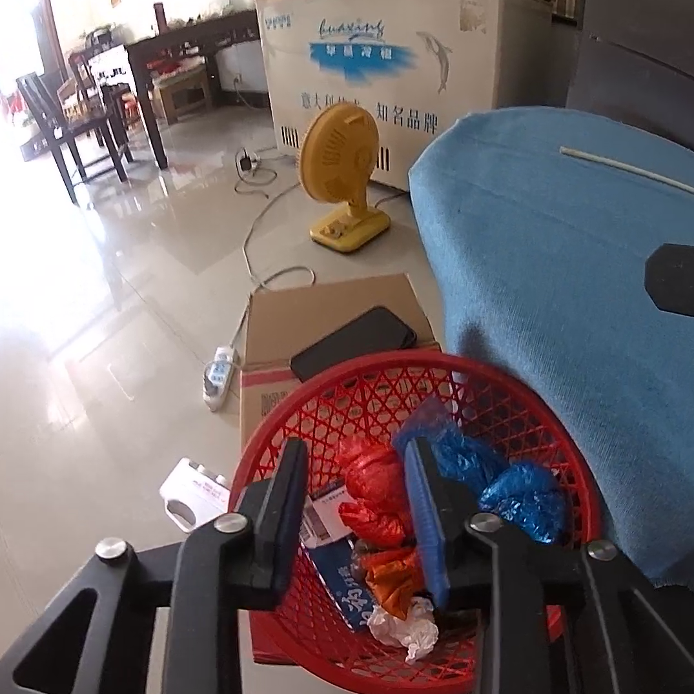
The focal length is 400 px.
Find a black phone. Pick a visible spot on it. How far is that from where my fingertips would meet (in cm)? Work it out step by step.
Where the fingertips would meet: at (350, 452), depth ~ 13.1 cm
Black phone: at (355, 340), depth ~ 47.5 cm
Ahead = object depth - fingertip depth = 47.5 - 13.1 = 34.4 cm
Right of the fingertips ~ 0.6 cm
Down from the fingertips ~ -4.4 cm
Straight-line distance = sqrt(ahead**2 + right**2 + down**2) = sqrt(34.4**2 + 0.6**2 + (-4.4)**2) = 34.7 cm
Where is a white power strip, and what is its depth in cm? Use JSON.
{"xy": [219, 372], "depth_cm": 95.4}
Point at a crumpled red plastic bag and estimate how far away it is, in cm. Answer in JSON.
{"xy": [374, 485], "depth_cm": 27.1}
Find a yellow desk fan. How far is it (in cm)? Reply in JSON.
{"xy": [342, 175], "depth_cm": 115.7}
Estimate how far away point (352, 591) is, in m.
0.276
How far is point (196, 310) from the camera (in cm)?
118.4
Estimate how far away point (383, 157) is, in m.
1.351
